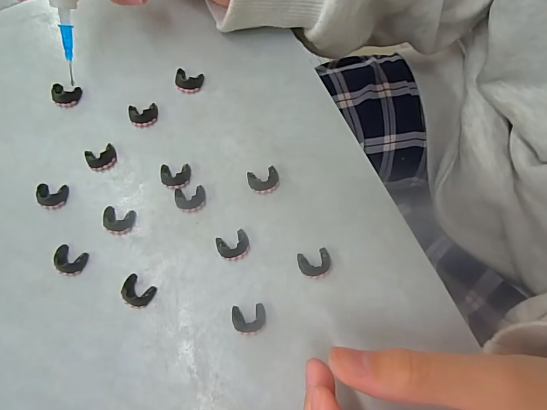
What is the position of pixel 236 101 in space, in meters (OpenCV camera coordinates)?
(-0.022, -0.060, 0.214)

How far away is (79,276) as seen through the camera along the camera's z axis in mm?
183

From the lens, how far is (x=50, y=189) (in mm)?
195

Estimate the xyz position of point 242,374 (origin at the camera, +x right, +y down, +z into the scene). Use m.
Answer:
(-0.015, 0.080, 0.175)

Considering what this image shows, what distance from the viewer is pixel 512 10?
0.247 m

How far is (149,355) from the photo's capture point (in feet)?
0.573

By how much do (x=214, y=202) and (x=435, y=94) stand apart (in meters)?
0.254

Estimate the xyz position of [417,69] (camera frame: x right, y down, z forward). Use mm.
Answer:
(134, -127, 360)

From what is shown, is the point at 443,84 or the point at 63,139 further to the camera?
the point at 443,84

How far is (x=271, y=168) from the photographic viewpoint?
0.202 meters

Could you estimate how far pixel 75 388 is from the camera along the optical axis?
0.168 metres

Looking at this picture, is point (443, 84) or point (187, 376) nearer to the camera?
point (187, 376)

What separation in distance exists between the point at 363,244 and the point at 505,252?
204 millimetres

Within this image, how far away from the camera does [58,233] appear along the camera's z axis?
7.44 inches

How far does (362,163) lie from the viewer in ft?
0.671

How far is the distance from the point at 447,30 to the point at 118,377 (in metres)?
0.328

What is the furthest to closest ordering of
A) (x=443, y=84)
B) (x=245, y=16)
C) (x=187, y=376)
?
(x=443, y=84)
(x=245, y=16)
(x=187, y=376)

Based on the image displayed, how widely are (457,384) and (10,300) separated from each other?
20.0cm

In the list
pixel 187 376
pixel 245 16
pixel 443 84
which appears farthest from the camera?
pixel 443 84

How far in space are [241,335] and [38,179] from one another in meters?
0.138

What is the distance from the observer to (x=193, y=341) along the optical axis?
17.8 centimetres

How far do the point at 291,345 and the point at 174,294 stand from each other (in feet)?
0.205

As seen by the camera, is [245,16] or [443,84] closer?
[245,16]
